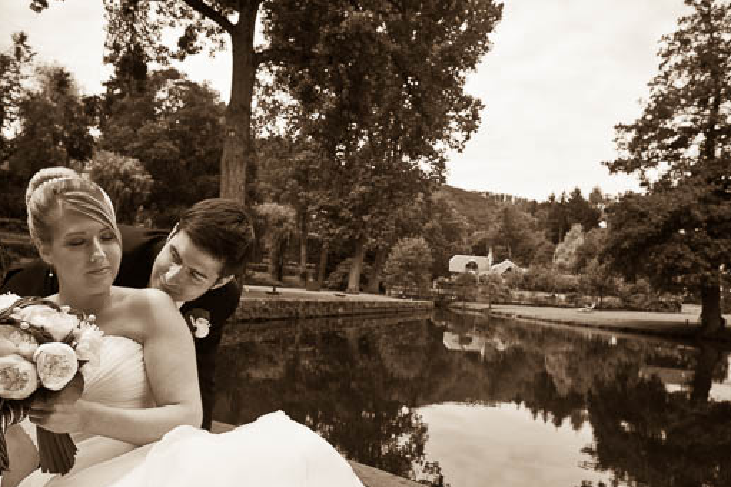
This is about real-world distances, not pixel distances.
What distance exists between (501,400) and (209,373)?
665cm

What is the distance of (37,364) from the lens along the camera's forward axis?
1.24 metres

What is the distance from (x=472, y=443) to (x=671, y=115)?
2136cm

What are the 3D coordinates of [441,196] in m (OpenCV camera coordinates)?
(6.93, -3.80, 45.45)

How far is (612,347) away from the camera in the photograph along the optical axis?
58.1 feet

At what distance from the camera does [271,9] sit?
12020 millimetres

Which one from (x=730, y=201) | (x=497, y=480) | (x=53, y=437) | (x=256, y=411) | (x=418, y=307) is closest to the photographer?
(x=53, y=437)

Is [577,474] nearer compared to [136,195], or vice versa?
[577,474]

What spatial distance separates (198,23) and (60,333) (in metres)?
14.6

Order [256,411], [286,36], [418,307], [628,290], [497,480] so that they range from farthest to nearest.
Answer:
[628,290]
[418,307]
[286,36]
[256,411]
[497,480]

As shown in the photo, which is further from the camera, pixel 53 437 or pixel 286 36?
pixel 286 36

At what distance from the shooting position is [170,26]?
1440 centimetres

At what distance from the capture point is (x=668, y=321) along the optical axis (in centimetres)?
2958

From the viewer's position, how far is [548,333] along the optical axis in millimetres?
22792

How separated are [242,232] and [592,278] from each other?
47.3 m

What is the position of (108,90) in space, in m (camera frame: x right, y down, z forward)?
(-7.95, -4.54, 16.45)

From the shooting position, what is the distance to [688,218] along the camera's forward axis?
2059cm

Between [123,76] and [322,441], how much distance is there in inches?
610

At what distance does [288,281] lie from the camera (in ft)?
133

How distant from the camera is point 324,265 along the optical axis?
40108 mm

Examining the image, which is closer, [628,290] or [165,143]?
[165,143]

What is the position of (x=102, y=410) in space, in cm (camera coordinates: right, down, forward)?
(-78, 50, 144)

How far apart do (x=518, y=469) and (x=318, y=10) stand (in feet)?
32.4
